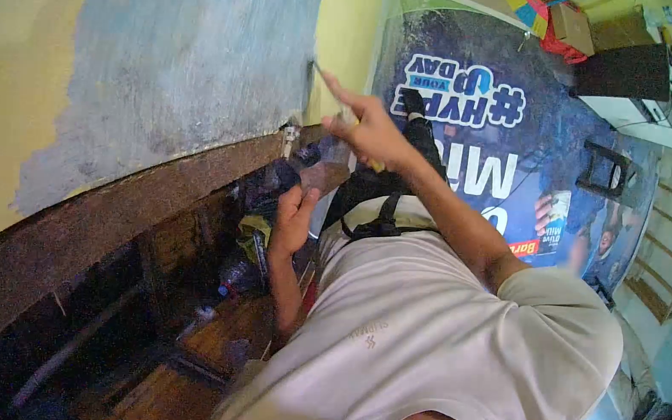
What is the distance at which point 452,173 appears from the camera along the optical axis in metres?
1.454

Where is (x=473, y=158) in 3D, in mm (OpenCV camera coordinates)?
(824, -297, 1384)

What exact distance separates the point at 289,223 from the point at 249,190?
1.355 meters

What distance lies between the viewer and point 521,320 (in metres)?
0.166

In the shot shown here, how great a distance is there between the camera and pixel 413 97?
1.322 m

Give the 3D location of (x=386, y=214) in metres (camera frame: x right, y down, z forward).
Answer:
(0.089, 0.009, 0.451)

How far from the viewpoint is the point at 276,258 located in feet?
1.303

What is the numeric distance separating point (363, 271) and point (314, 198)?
140 millimetres

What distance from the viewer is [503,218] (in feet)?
4.936

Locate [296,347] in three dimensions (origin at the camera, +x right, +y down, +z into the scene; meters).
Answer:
(-0.041, 0.149, 0.253)

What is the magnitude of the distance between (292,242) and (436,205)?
0.731 ft

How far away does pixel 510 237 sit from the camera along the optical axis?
1.532 meters

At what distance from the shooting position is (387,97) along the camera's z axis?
53.04 inches

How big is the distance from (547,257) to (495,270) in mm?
1897

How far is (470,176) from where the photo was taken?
4.711ft

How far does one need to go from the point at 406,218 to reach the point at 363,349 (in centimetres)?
28.1

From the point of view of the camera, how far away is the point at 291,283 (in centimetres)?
40.9
